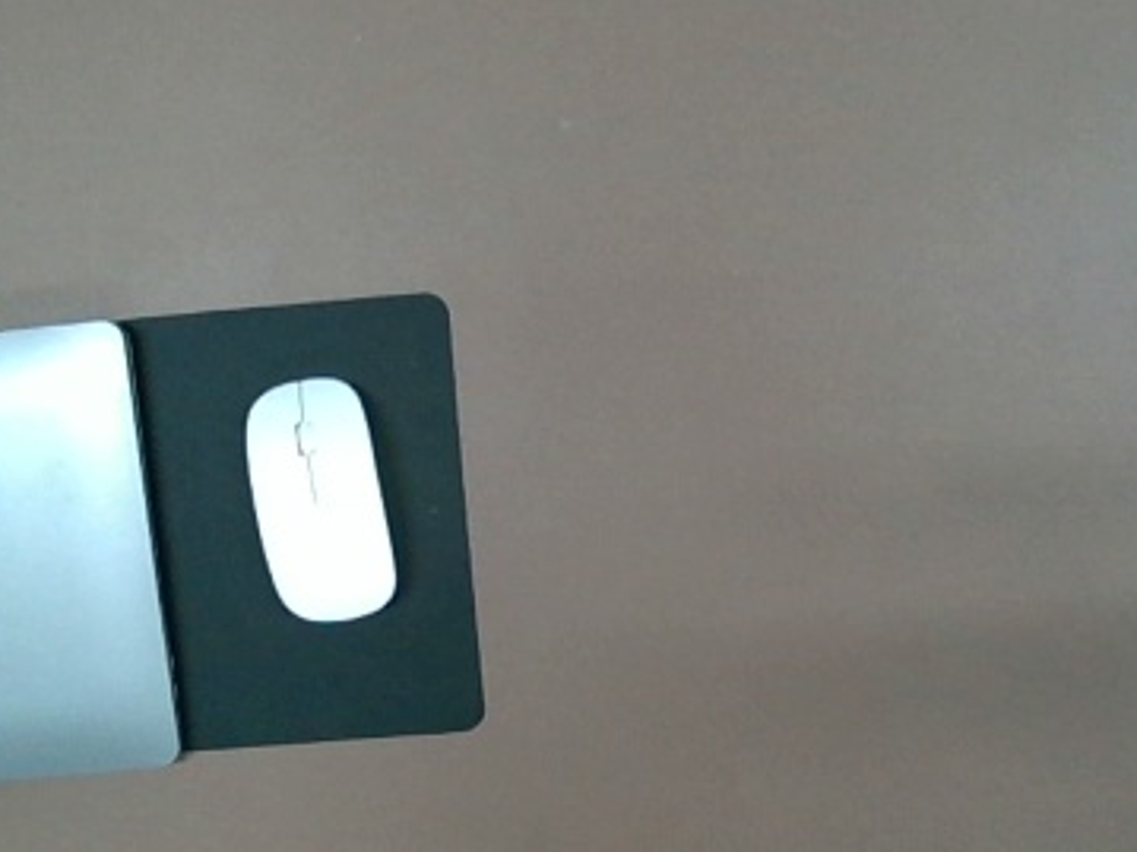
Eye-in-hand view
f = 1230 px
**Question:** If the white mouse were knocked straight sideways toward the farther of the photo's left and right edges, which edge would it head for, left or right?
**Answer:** Right

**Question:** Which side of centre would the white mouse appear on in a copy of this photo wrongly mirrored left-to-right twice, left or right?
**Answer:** Left

